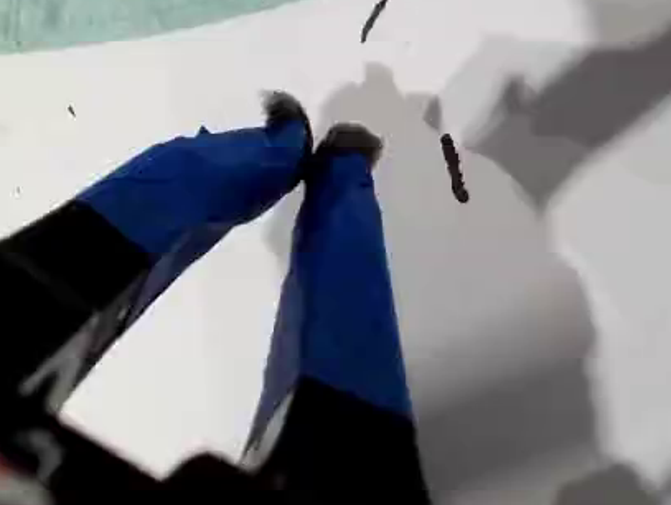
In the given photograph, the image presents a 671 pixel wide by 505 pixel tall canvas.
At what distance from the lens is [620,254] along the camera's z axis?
17.6 centimetres

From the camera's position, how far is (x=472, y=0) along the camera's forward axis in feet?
0.593

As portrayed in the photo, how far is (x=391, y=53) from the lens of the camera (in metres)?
0.191

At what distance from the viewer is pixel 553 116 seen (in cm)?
17.8

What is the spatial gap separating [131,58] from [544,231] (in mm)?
123

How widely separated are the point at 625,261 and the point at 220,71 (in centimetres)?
11.1

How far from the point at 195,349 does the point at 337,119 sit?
0.264ft

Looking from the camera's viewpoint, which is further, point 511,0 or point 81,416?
point 81,416

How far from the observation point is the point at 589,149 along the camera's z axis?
17.5 centimetres

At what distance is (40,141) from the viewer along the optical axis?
0.804 ft

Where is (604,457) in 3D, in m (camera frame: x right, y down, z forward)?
(0.059, 0.045, 0.186)

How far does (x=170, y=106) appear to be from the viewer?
222mm

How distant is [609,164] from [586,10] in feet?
0.108

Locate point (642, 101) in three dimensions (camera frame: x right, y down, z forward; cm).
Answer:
(6.3, -3.1, 16.9)

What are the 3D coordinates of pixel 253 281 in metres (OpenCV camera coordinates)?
(-0.023, 0.008, 0.220)

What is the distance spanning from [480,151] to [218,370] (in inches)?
3.87

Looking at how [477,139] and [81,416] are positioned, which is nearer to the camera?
[477,139]

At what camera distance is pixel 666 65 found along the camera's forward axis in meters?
0.166

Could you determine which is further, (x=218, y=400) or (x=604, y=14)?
(x=218, y=400)

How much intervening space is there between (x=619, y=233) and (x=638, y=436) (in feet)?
0.145

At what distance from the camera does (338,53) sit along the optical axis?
19.7cm
